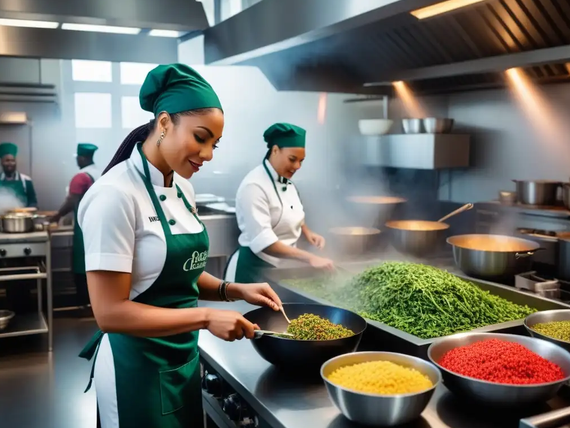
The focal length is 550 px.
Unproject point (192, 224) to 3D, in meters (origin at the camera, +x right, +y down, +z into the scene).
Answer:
(-0.25, 0.03, 1.51)

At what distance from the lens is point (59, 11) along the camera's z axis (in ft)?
9.47

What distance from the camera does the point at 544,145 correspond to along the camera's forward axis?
3.90 metres

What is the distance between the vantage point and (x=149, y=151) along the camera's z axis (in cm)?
145

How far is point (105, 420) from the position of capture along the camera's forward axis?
151 centimetres

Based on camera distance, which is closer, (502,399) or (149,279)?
(502,399)

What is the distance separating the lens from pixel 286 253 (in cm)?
277

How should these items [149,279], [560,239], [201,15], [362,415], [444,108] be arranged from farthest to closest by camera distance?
[444,108]
[201,15]
[560,239]
[149,279]
[362,415]

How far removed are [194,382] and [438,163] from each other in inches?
122

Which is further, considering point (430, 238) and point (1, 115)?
point (1, 115)

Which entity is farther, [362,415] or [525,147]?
[525,147]

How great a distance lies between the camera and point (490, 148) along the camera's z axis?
4.31 metres

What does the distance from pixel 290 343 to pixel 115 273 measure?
45 centimetres

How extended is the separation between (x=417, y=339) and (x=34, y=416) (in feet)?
8.23

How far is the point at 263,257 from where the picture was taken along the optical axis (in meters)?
2.98

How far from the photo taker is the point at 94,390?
3.44 metres

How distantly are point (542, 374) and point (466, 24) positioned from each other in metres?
1.93

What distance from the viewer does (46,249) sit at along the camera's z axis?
162 inches

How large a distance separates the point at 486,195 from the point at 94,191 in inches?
142

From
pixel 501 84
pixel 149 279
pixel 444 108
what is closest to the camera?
pixel 149 279

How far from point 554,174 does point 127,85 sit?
3979 mm

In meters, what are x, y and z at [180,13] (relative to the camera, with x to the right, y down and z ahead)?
(-0.60, -1.15, 3.17)

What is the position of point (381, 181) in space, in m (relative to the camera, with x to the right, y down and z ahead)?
(0.83, -0.28, 4.77)
